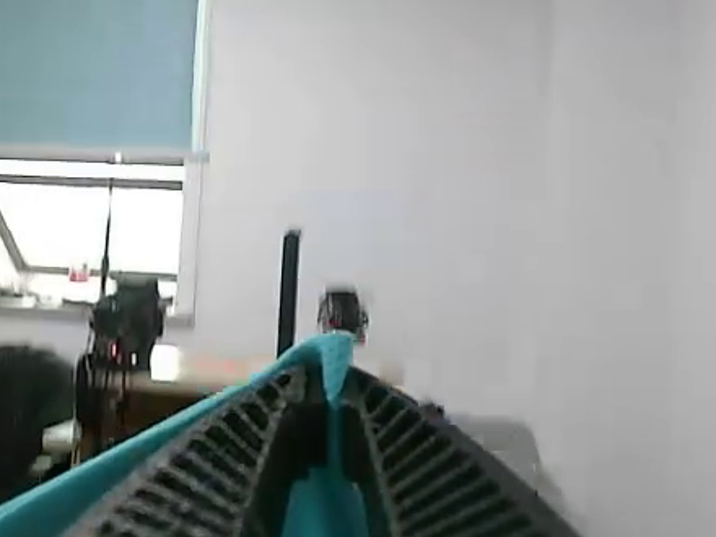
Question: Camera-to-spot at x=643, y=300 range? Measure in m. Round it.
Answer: ~1.5 m

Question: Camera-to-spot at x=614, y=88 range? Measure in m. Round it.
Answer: ~1.7 m

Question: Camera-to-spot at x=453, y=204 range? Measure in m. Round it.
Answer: ~2.1 m

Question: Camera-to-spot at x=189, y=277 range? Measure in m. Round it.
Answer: ~2.1 m

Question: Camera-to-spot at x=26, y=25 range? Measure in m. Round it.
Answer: ~2.2 m

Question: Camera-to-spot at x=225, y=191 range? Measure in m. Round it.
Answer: ~2.1 m

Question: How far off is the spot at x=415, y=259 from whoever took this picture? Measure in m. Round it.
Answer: ~2.1 m

